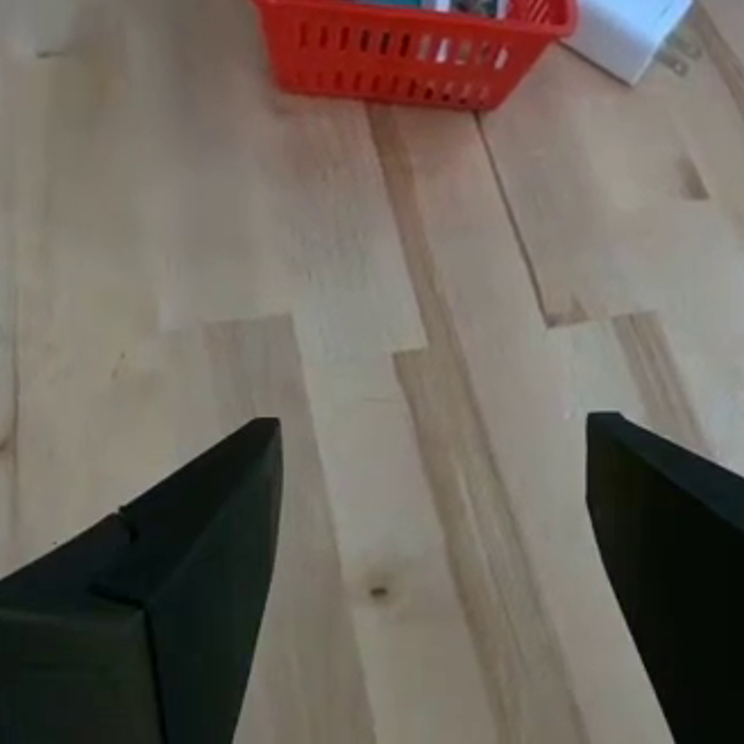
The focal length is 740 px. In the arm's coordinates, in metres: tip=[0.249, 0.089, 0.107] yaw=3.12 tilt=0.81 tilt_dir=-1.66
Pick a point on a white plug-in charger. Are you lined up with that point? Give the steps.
White plug-in charger: at (633, 5)
Going straight down, the gripper lands at: (382, 568)
Error right in the image ~ 0.100 m
Error up in the image ~ 0.219 m
Image right, in the arm's axes = (cos(yaw), sin(yaw)) = (cos(3.12), sin(3.12)) = (-1.000, 0.022)
Image up, in the arm's axes = (-sin(yaw), cos(yaw)) = (-0.022, -1.000)
Move = error right * image right + error up * image up = 0.100 * (-1.000, 0.022) + 0.219 * (-0.022, -1.000) = (-0.105, -0.217) m
Goal = tip + move = (0.249, 0.089) + (-0.105, -0.217) = (0.144, -0.128) m
Length of the move = sqrt((-0.105)**2 + (-0.217)**2) = 0.241 m
Lined up (within 0.02 m)? 0.241 >= 0.02, so no
